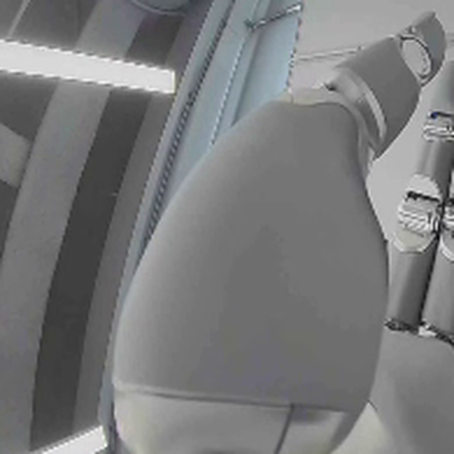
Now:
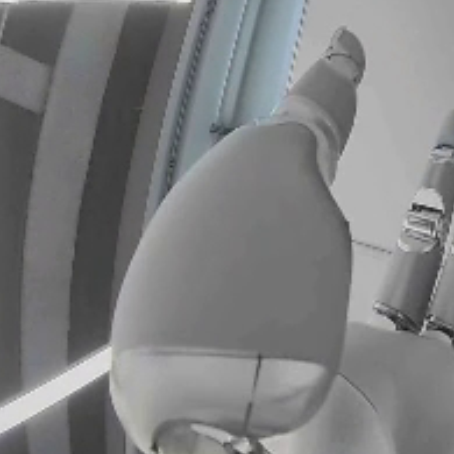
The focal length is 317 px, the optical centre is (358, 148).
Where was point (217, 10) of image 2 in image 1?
[198, 101]
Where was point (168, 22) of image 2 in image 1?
[149, 111]
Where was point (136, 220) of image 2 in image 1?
[108, 308]
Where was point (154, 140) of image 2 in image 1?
[130, 229]
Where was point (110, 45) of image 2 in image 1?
[91, 129]
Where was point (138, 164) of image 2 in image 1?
[112, 251]
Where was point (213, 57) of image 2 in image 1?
[191, 150]
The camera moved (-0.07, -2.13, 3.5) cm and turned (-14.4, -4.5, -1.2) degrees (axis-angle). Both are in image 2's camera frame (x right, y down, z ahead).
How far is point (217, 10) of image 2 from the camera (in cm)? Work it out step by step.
In image 1: (198, 101)
Lens distortion: too large to triangulate
Depth ≈ 176.3 cm
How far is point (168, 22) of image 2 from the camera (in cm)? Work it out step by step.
In image 1: (149, 111)
Lens distortion: too large to triangulate
Depth ≈ 175.7 cm
